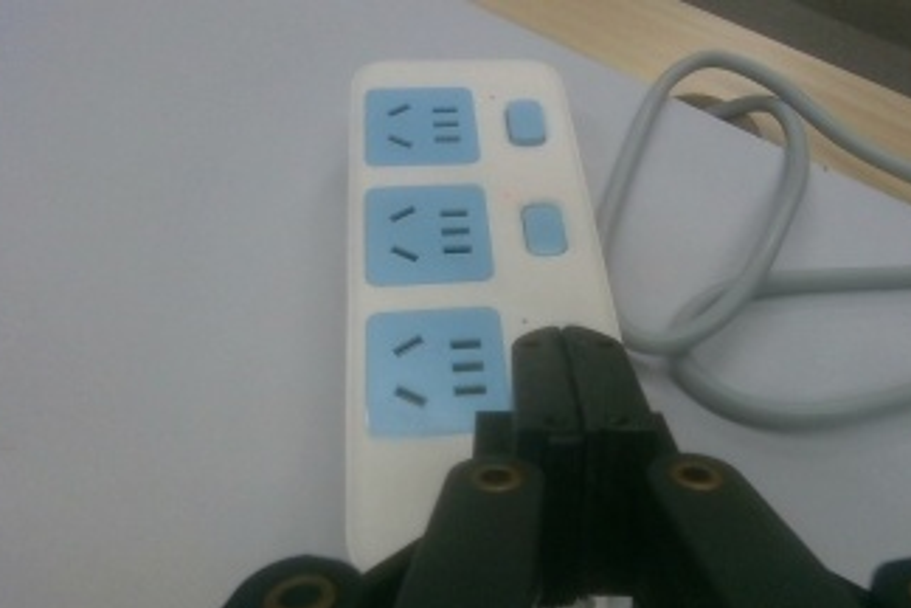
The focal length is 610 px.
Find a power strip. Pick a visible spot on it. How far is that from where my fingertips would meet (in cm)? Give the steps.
Where the fingertips would meet: at (556, 373), depth ≈ 11.2 cm
Power strip: at (473, 243), depth ≈ 17.1 cm
Ahead = object depth − fingertip depth = 17.1 − 11.2 = 5.9 cm
Right of the fingertips ≈ -1.8 cm
Down from the fingertips ≈ -3.3 cm
Distance = √(ahead² + right² + down²) = √(5.9² + (-1.8)² + (-3.3)²) = 7.0 cm
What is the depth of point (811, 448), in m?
0.182
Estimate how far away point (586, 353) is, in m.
0.102
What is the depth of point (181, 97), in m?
0.229
